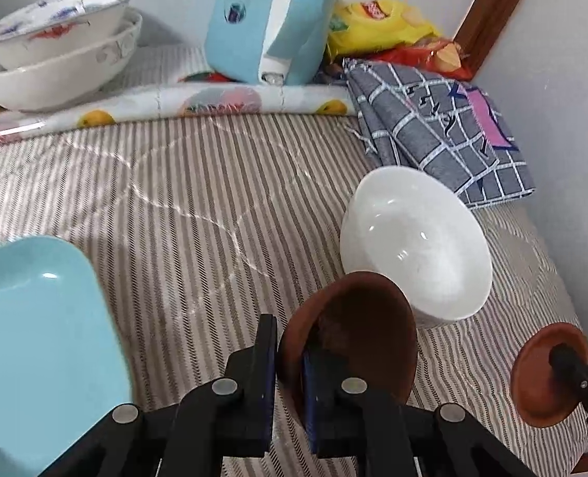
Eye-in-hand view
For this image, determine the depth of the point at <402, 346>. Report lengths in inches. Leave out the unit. 5.2
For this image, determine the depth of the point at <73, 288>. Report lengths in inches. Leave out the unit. 6.3
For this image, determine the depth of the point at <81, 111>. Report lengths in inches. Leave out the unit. 9.2
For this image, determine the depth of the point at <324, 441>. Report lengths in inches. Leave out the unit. 2.5
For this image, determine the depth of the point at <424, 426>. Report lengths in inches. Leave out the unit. 2.6
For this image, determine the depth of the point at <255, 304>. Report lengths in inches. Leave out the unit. 8.2
